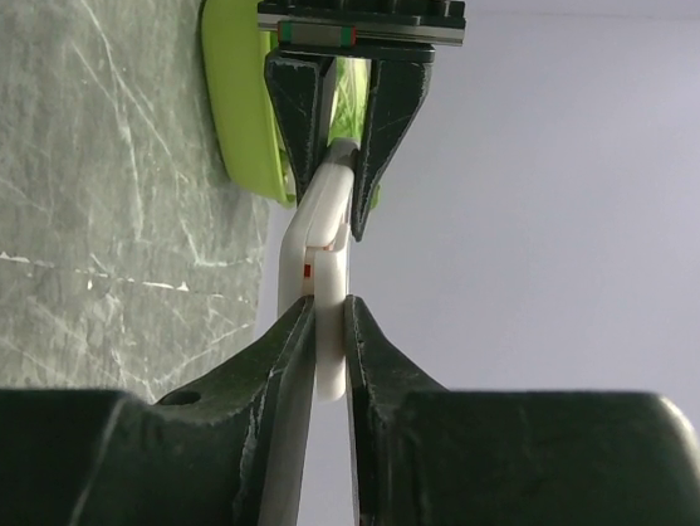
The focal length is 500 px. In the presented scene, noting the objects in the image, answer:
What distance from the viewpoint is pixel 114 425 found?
34 mm

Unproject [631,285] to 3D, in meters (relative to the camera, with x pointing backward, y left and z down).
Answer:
(-0.768, -0.437, 0.034)

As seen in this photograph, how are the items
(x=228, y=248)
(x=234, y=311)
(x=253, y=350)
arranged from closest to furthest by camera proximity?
1. (x=253, y=350)
2. (x=228, y=248)
3. (x=234, y=311)

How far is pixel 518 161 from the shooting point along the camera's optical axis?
0.818 meters

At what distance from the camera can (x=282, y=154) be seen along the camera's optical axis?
0.555 m

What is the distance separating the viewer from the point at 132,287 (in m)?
0.417

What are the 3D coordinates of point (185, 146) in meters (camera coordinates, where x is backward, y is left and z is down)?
(-0.484, 0.163, -0.115)

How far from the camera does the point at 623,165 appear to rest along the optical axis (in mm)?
793

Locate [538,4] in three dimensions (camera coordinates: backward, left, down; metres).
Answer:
(-0.818, -0.319, -0.437)

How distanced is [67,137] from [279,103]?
197 mm

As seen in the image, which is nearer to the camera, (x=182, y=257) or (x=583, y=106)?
(x=182, y=257)

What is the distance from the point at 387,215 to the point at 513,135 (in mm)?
251

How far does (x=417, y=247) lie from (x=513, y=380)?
0.838 feet

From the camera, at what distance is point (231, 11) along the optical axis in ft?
1.505

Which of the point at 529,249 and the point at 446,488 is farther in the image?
the point at 529,249

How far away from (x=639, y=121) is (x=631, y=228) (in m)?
0.180

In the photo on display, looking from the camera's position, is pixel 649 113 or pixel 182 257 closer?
pixel 182 257

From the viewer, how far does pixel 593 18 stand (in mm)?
834

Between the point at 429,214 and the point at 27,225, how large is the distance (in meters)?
0.628

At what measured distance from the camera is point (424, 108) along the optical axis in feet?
2.786

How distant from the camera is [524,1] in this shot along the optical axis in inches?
32.08

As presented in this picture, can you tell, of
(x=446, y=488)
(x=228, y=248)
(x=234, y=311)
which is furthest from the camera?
(x=234, y=311)

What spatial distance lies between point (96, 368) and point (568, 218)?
705mm
